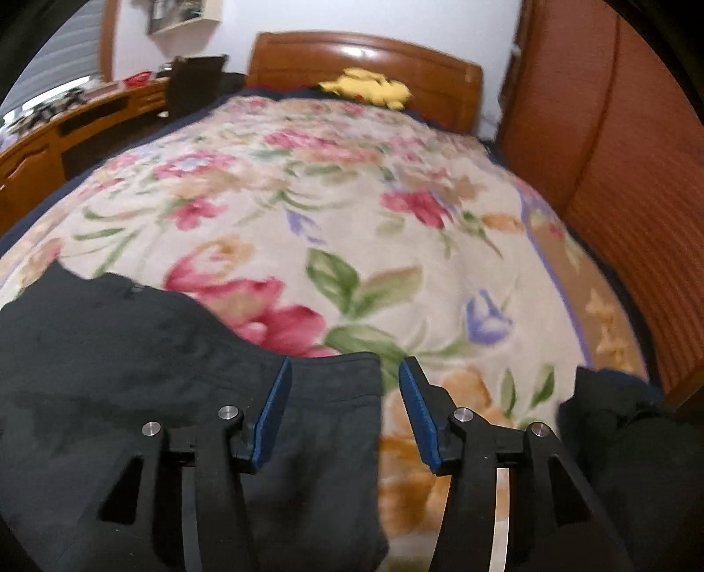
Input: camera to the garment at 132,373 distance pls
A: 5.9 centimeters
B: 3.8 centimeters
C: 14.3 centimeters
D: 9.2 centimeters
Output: C
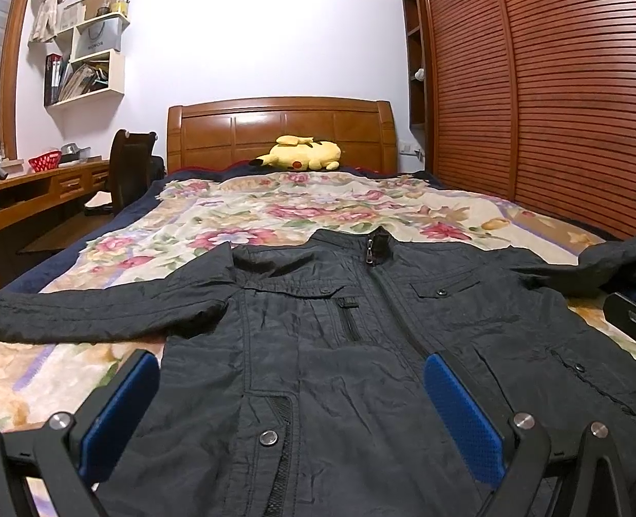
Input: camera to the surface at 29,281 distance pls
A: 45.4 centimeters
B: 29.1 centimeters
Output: A
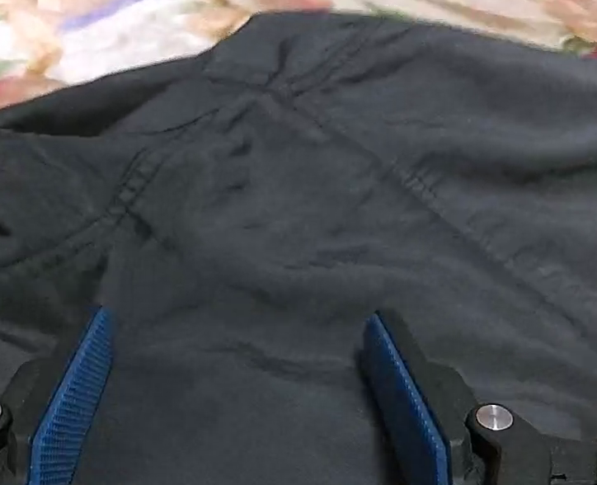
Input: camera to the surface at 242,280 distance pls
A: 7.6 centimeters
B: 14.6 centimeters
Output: B
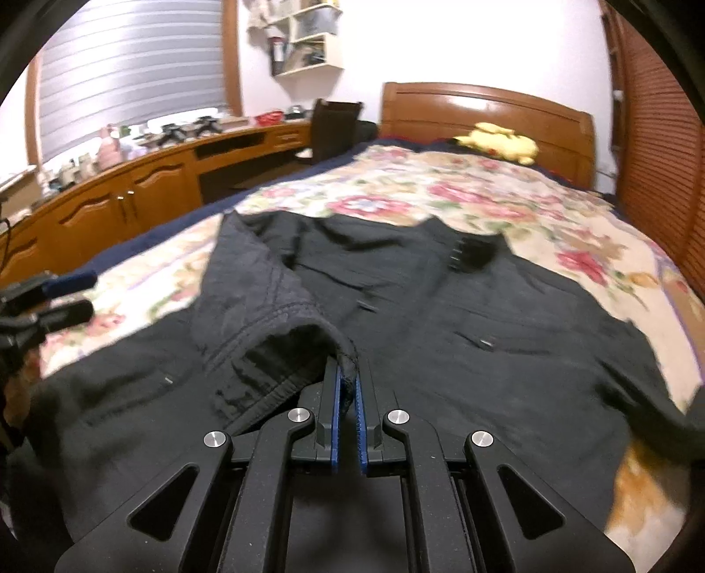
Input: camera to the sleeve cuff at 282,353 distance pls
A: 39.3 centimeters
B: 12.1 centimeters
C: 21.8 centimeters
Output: B
